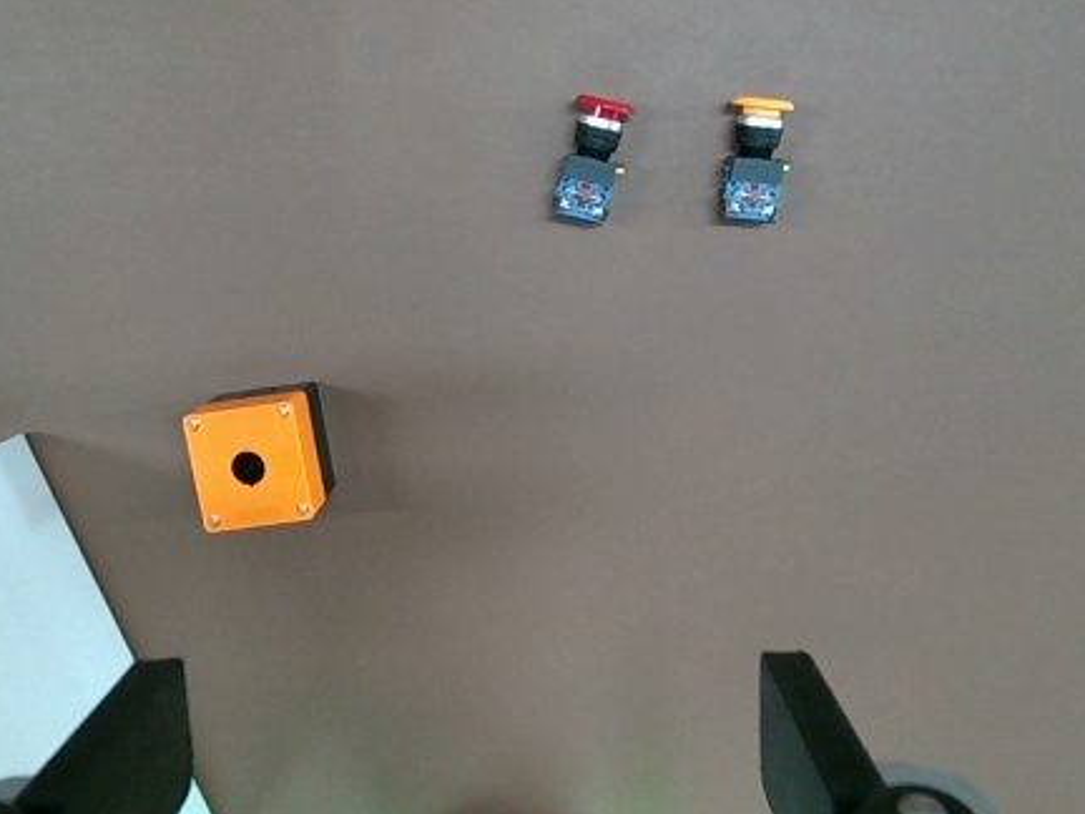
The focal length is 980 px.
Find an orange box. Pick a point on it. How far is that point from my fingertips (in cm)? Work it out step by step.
Where the fingertips would meet: at (474, 672), depth: about 16.4 cm
Orange box: at (257, 440), depth: about 60.6 cm
Ahead = object depth - fingertip depth = 60.6 - 16.4 = 44.2 cm
Right of the fingertips: about -16.4 cm
Down from the fingertips: about 1.7 cm
Distance = sqrt(ahead^2 + right^2 + down^2) = sqrt(44.2^2 + (-16.4)^2 + 1.7^2) = 47.2 cm
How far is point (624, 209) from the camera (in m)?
0.640
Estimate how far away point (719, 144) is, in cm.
63.2
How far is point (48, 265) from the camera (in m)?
0.657
